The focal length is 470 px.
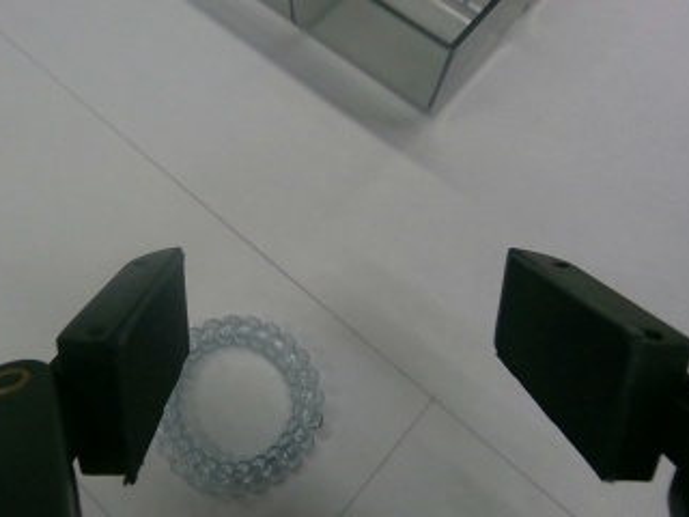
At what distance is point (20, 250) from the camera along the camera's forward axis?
0.514 ft

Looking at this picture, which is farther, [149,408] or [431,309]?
[431,309]

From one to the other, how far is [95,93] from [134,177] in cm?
4.1

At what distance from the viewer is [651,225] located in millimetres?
172

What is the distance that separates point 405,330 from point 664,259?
91mm

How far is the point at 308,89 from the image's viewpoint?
0.178 meters

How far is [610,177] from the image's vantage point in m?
0.176

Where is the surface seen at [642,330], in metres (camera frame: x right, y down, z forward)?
(0.043, 0.011, 0.073)

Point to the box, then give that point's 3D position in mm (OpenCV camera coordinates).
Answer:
[401, 37], at (17, -67, 143)

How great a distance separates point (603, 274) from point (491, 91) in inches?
3.04

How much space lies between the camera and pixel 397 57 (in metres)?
0.154

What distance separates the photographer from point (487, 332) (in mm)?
159

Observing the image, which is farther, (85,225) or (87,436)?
(85,225)

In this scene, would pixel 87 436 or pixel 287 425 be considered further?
pixel 287 425

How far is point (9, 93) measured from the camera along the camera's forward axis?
17.2 cm

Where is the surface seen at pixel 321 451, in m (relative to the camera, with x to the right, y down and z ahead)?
(-0.007, 0.060, 0.146)

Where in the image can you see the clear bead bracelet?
(242,406)

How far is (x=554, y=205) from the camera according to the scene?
0.172 metres

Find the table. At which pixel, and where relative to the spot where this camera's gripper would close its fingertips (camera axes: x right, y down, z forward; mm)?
[5, 162], offset (-126, -43, 52)

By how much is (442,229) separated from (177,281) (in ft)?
0.336
